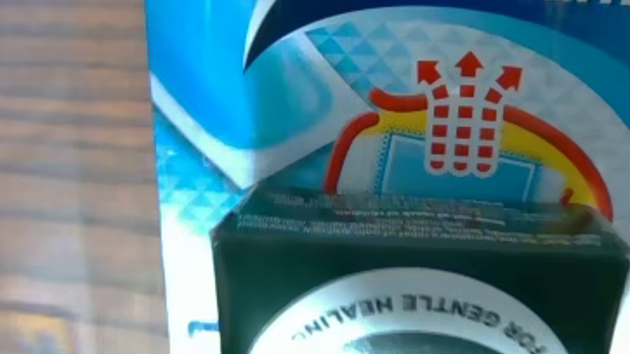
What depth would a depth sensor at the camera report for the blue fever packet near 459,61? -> roughly 0.096 m
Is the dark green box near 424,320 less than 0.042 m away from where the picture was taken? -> nope
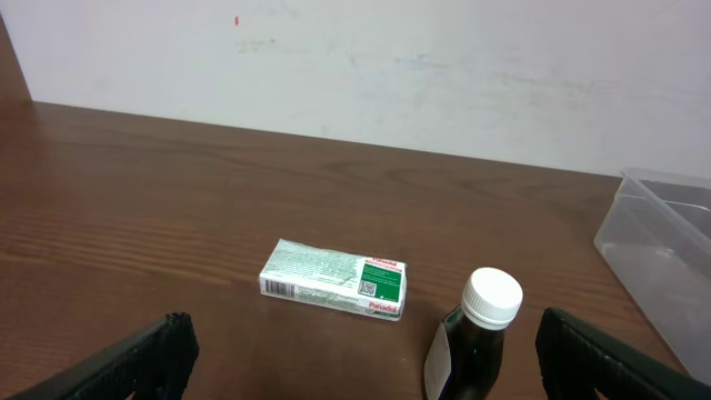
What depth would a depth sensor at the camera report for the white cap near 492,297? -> roughly 0.194 m
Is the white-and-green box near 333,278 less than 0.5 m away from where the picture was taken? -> yep
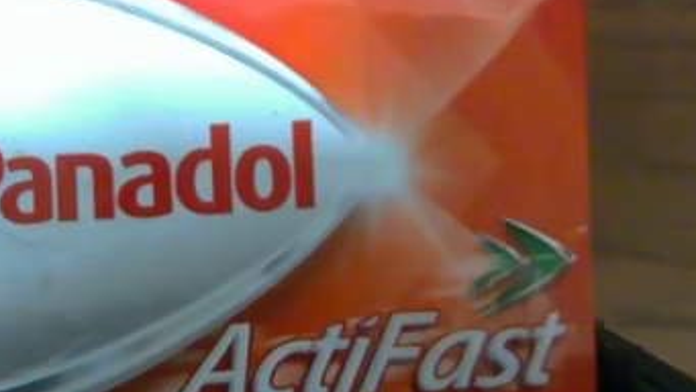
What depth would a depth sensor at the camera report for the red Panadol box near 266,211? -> roughly 0.068 m
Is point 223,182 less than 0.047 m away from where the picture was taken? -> nope
